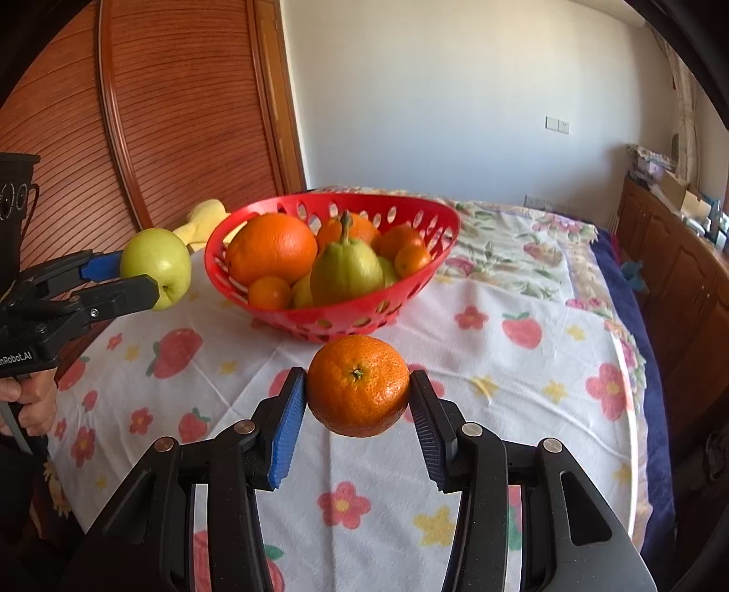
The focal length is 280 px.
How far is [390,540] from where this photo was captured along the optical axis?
0.431 feet

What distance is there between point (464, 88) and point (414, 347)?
1889 millimetres

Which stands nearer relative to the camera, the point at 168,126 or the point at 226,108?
the point at 168,126

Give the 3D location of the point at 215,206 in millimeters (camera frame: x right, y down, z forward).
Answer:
(-403, -271, 691)

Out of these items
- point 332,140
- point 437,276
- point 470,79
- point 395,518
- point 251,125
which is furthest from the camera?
point 332,140

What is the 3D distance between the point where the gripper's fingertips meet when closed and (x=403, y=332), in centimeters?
15.1

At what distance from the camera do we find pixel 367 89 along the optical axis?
1571mm

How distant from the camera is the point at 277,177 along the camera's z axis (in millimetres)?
1217

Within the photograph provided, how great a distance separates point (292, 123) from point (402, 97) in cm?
91.2

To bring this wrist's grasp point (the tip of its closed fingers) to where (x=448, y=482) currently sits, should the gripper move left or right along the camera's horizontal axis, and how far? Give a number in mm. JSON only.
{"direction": "right", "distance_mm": 25}

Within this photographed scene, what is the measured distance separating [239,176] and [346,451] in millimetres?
1139

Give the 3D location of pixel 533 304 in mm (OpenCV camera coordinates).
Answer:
(206, 4, 281)

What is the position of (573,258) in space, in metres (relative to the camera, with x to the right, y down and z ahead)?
(0.792, -0.158, 0.793)

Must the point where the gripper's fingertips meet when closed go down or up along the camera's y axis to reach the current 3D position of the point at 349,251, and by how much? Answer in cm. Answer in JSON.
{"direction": "up", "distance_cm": 7.0}

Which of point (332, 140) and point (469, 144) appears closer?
point (469, 144)

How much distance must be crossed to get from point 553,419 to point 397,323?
18.1 centimetres

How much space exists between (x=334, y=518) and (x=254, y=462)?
0.423 feet

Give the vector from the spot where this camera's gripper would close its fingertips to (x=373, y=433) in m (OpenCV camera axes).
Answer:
(0.006, 0.017, -0.024)

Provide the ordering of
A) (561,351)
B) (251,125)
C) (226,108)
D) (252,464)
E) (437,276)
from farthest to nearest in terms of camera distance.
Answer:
1. (251,125)
2. (226,108)
3. (437,276)
4. (561,351)
5. (252,464)

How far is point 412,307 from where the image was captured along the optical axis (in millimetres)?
299

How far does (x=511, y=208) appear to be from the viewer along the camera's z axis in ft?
3.55

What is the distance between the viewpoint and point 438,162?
1.77 metres

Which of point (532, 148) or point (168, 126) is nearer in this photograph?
point (168, 126)

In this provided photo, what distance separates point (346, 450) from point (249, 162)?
118.9cm

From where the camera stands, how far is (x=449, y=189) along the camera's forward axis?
73.49 inches

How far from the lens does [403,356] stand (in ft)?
0.83

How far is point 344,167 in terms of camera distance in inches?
82.14
